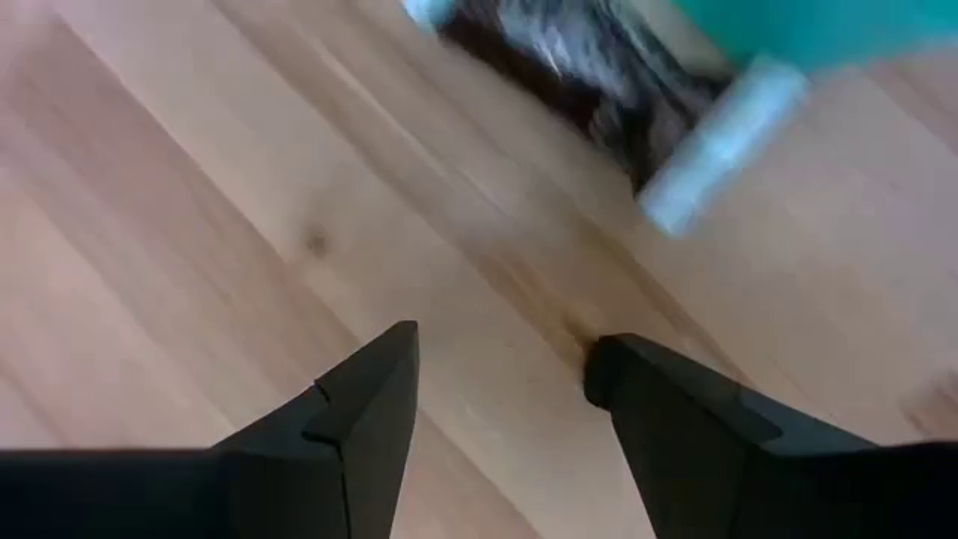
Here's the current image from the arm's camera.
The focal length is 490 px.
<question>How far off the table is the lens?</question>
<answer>4.1 inches</answer>
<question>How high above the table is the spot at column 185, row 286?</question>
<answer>0.0 inches</answer>
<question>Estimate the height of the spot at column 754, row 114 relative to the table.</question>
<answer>0.6 inches</answer>
